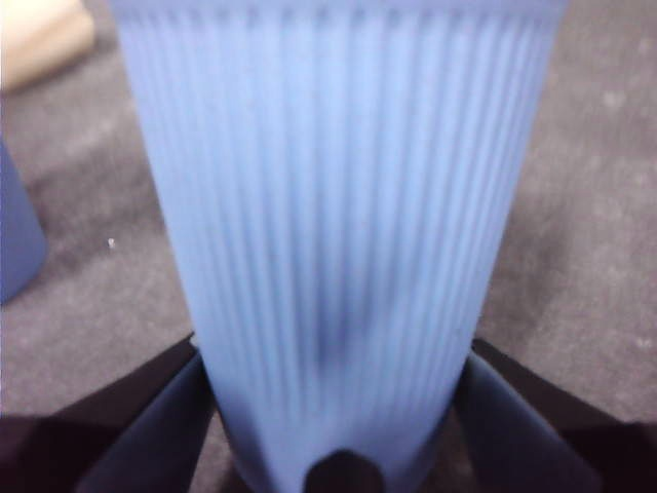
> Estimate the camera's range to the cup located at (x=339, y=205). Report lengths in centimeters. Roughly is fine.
6
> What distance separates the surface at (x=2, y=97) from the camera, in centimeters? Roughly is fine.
28
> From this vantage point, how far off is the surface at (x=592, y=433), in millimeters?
57
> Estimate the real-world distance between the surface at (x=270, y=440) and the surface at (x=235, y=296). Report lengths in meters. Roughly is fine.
0.03
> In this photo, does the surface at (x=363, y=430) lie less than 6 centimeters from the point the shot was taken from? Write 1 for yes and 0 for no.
0
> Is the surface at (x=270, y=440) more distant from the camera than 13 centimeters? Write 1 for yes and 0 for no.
0
